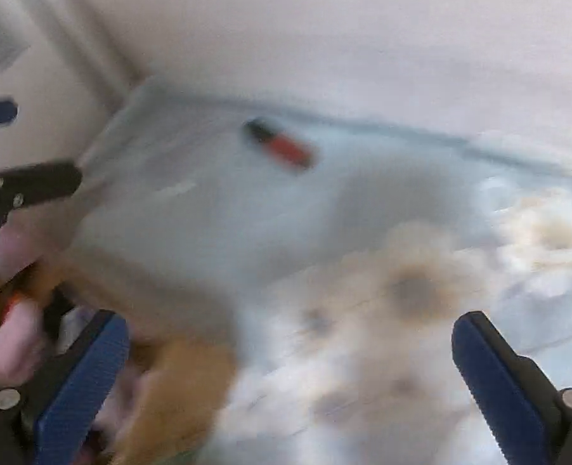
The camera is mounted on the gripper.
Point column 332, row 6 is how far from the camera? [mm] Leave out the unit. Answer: 266
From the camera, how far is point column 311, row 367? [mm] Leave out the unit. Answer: 283
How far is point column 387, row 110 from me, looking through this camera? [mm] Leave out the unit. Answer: 343
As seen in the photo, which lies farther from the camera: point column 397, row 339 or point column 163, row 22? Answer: point column 163, row 22
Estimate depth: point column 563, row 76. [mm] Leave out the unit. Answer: 223
